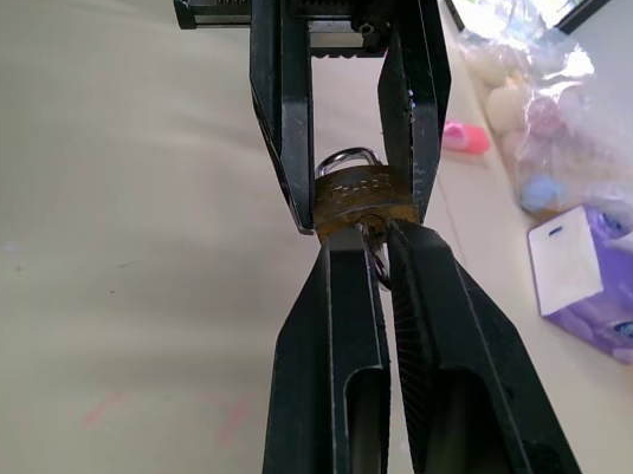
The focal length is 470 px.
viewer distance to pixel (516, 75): 49.6 centimeters.
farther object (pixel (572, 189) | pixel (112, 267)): Pixel (572, 189).
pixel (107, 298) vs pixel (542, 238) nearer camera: Pixel (107, 298).
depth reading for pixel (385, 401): 6.3 centimeters.
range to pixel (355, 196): 10.9 centimeters.
